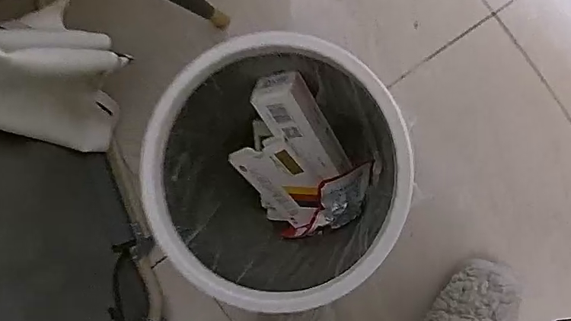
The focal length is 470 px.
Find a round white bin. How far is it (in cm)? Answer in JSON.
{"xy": [208, 221], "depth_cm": 48.3}
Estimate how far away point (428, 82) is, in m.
0.639
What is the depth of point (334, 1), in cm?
64.4
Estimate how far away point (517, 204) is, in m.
0.637
